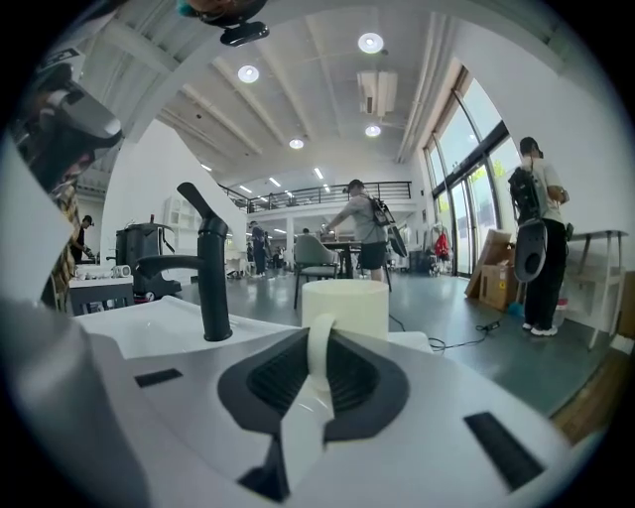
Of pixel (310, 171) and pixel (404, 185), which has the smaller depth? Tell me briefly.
Pixel (404, 185) is closer to the camera.
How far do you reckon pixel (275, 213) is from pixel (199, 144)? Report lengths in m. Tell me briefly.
I'd say 5.15 metres.
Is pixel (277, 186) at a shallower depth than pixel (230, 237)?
no
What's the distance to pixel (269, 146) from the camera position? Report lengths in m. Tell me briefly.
Somewhere near 6.18 metres.
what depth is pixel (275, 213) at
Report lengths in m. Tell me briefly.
Roughly 6.66 metres from the viewpoint.
